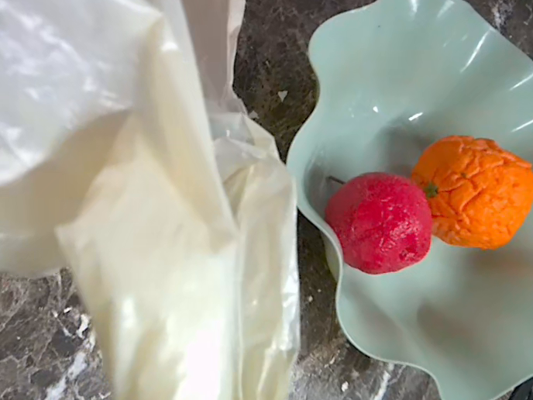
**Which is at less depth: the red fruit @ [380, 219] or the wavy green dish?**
The red fruit

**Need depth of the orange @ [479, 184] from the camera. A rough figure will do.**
0.31 m

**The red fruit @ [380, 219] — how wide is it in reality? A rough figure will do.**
0.05 m

